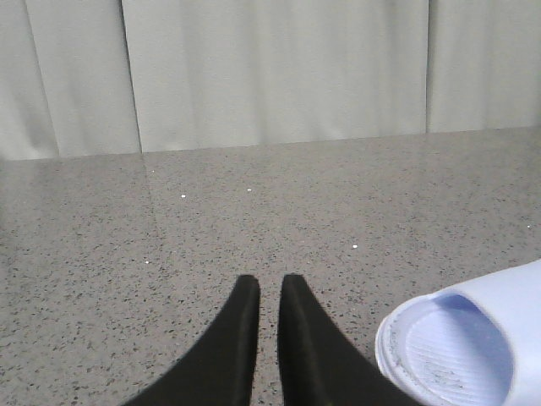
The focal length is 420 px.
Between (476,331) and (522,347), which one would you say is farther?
(476,331)

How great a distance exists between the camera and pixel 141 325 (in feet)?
0.851

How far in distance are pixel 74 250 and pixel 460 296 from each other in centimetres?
29.5

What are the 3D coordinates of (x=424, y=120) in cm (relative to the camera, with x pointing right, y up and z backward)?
(23.5, 10.0, -64.1)

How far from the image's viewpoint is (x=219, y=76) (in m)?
0.591

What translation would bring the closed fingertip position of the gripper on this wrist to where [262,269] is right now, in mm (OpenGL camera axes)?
(-6, -29, -194)

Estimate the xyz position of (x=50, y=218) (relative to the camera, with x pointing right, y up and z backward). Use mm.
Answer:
(-219, -32, -418)

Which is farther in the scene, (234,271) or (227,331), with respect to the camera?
(234,271)

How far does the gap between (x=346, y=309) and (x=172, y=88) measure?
0.430m

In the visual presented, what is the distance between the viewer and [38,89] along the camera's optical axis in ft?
1.885

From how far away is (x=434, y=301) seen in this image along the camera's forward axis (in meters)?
0.231

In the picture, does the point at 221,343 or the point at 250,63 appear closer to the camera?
the point at 221,343

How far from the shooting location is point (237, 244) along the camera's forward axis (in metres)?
0.349

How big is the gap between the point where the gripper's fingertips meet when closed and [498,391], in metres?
0.125

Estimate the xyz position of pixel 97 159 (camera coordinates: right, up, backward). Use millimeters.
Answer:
(-246, 38, -595)

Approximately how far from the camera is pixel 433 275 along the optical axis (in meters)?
0.293

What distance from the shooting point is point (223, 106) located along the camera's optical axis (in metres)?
0.608

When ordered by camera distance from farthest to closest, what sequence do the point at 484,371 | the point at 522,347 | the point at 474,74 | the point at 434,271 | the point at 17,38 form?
the point at 474,74 > the point at 17,38 > the point at 434,271 > the point at 484,371 > the point at 522,347

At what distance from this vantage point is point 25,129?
59.9 centimetres

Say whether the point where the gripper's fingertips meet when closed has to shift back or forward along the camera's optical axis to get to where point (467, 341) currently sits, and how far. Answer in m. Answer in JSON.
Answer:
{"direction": "forward", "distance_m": 0.091}

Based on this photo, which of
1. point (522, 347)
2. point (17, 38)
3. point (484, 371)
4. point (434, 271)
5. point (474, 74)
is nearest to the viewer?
point (522, 347)

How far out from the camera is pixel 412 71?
61.1cm

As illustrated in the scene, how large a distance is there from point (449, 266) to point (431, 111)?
0.392 m

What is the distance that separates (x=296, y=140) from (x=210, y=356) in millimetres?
584

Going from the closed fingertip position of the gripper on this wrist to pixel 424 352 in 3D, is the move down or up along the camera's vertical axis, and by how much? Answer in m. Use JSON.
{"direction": "down", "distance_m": 0.045}

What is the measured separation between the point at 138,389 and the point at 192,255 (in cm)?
13.1
